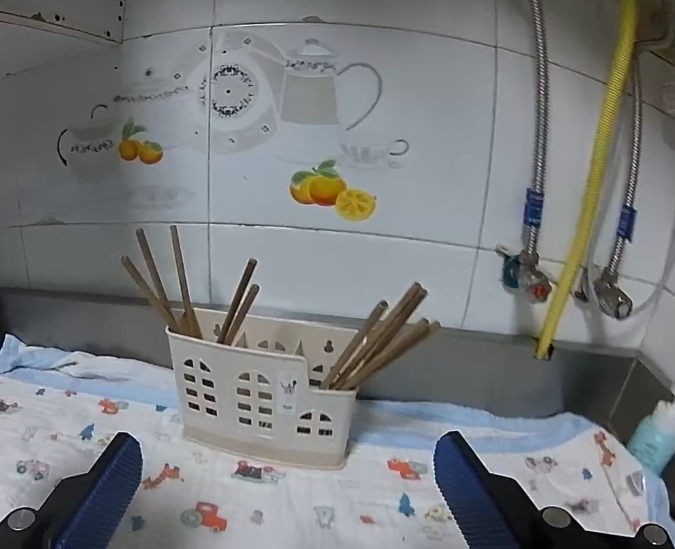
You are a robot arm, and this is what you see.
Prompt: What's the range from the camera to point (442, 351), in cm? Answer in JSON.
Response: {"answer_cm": 49.2}

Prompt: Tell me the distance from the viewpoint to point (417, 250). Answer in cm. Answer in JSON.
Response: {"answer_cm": 48.0}

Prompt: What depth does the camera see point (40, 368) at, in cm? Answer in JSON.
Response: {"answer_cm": 48.4}

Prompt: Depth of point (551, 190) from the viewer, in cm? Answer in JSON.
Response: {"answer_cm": 44.2}

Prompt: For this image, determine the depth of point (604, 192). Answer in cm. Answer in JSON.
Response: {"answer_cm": 43.0}

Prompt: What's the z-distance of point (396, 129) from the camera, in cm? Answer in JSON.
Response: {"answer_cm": 43.6}

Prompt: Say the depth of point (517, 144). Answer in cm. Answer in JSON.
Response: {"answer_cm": 43.2}

